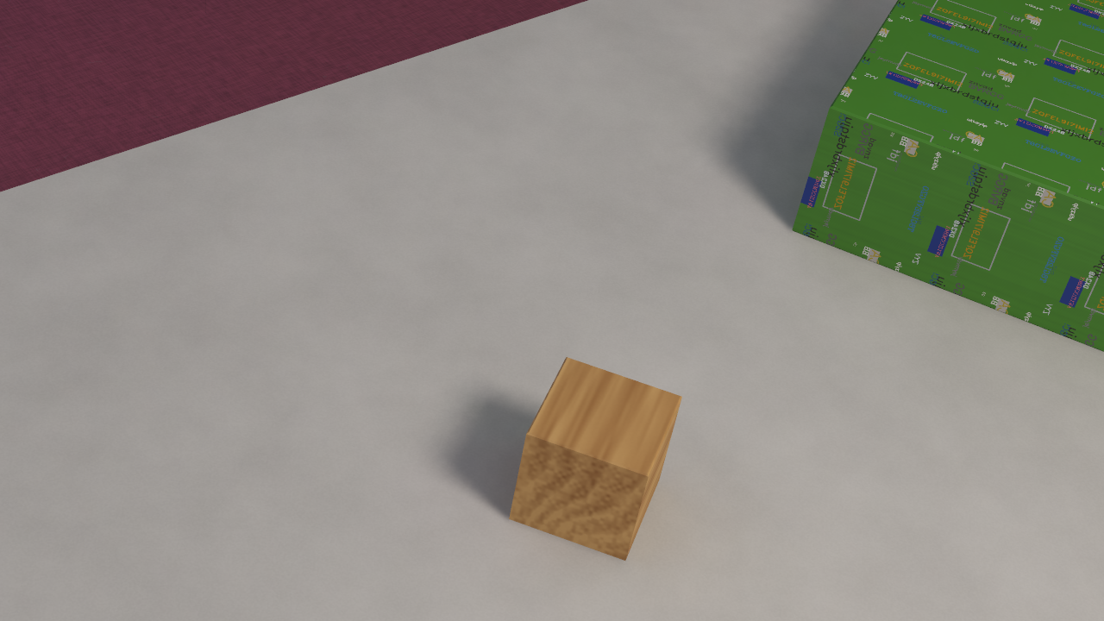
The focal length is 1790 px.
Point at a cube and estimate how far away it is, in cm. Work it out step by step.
Location: (594, 457)
Endpoints: (563, 538), (621, 376)
Span in pixels = sqrt((621 - 563)^2 + (538 - 376)^2) = 172 px
Actual span ≈ 5.4 cm
Distance = focal length * actual span / span in pixels = 1790 * 5.4 / 172 = 56.2 cm
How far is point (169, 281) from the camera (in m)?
0.623
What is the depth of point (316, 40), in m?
1.964
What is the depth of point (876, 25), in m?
0.837
